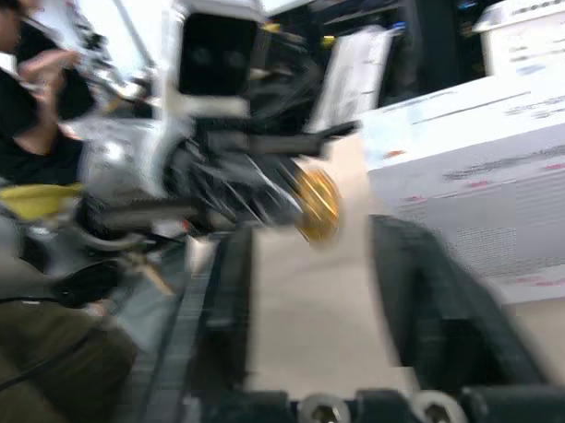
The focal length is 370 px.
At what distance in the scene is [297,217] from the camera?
0.11 metres

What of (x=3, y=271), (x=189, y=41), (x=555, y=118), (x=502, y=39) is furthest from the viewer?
(x=502, y=39)

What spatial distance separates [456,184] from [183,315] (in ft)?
0.72

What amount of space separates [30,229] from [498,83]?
41.5 cm

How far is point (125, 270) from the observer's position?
1.187 feet

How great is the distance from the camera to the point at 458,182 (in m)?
0.24

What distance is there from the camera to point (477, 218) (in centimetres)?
24.3

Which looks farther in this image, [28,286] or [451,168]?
[28,286]

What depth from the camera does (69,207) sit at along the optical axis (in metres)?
0.32

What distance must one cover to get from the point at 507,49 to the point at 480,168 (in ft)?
1.26

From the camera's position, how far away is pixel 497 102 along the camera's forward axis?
0.26 metres

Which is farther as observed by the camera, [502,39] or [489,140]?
[502,39]

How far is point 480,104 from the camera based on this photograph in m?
0.27

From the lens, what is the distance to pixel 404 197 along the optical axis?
24.8cm

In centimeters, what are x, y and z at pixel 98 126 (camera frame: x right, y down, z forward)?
(-14.0, -6.5, 27.1)

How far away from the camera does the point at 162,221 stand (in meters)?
0.16

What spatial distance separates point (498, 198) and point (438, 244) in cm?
19.1

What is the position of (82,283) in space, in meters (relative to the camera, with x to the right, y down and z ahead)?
(-0.186, 0.067, 0.332)

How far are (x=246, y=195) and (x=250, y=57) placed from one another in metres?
0.09

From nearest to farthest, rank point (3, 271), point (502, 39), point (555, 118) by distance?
point (555, 118)
point (3, 271)
point (502, 39)

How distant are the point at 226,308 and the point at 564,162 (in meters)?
0.24

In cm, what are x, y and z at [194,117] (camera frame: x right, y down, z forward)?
(-4.6, -4.9, 18.6)

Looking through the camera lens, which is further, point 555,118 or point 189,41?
point 555,118
